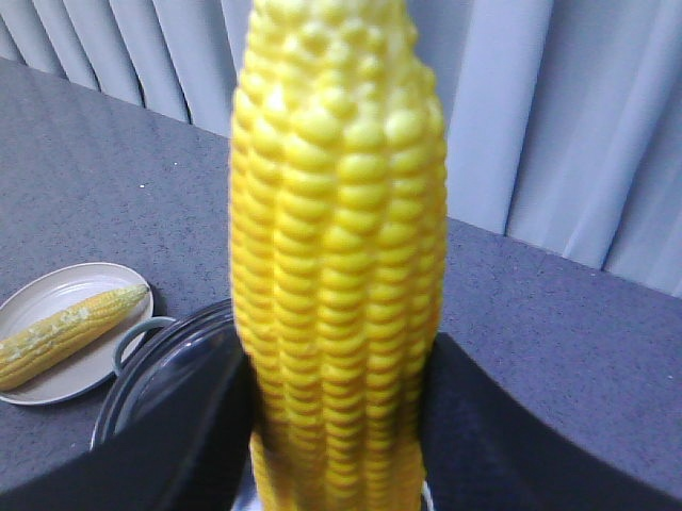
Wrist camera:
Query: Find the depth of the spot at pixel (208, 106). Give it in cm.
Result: about 89.3 centimeters
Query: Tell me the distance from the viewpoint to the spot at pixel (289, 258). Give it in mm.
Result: about 87 millimeters
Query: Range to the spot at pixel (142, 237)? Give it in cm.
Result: about 71.5 centimeters
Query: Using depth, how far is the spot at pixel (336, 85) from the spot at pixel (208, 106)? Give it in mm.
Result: about 869 millimeters
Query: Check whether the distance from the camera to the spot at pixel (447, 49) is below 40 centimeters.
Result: no
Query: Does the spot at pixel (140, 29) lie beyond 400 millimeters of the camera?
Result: yes
